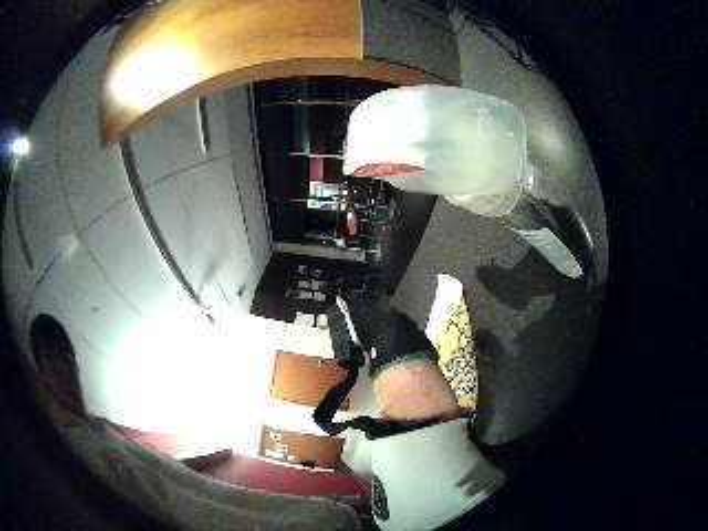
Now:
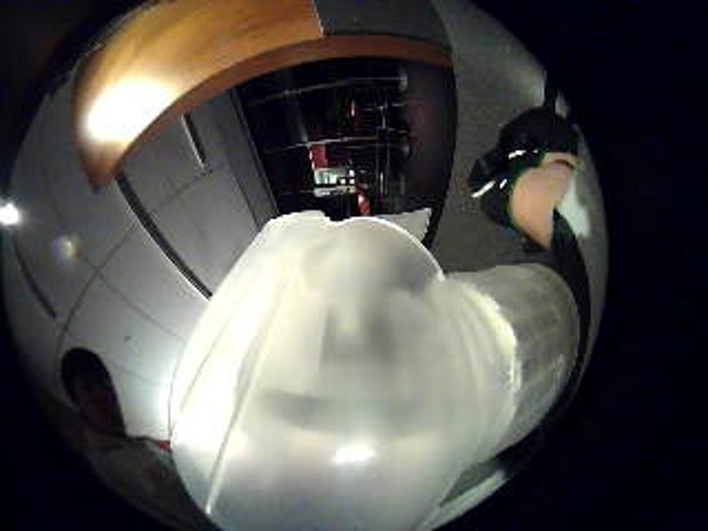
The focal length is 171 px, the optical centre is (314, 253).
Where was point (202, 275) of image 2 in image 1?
[181, 259]
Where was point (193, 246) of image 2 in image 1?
[178, 230]
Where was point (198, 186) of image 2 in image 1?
[195, 171]
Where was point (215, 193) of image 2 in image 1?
[211, 182]
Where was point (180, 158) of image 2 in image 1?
[185, 139]
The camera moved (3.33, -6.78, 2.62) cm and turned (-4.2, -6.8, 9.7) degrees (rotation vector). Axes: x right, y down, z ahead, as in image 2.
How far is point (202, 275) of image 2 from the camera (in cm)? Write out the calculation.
In image 1: (181, 259)
Lens distortion: too large to triangulate
Estimated depth: about 196.9 cm
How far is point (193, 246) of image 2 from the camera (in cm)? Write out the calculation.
In image 1: (178, 230)
Lens distortion: too large to triangulate
Estimated depth: about 183.7 cm
